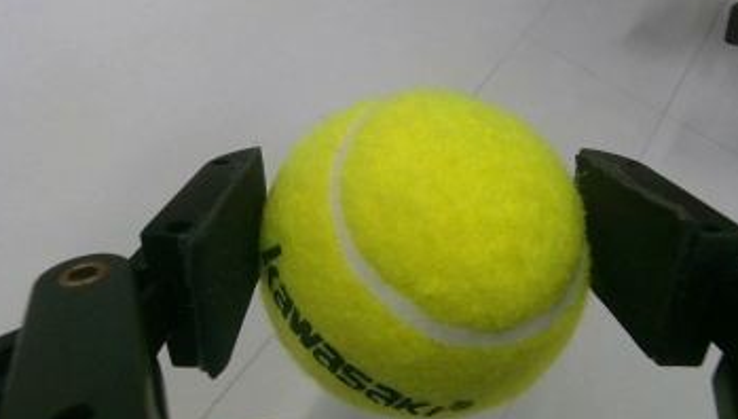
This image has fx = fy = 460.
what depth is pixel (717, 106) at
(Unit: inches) 10.3
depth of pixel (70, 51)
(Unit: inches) 9.7
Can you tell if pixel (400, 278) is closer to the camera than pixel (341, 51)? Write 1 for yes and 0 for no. 1
